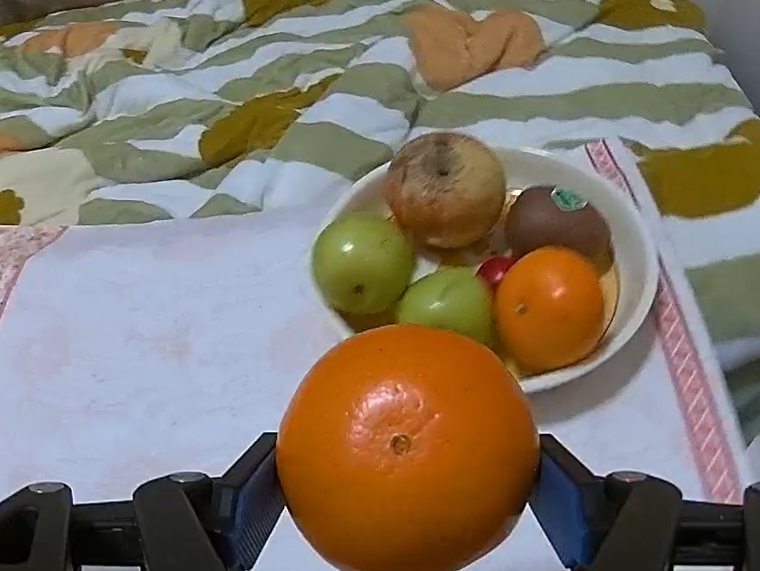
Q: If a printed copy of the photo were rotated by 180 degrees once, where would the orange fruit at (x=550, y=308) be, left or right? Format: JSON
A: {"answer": "left"}
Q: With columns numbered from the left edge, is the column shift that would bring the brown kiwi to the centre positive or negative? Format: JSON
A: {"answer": "negative"}
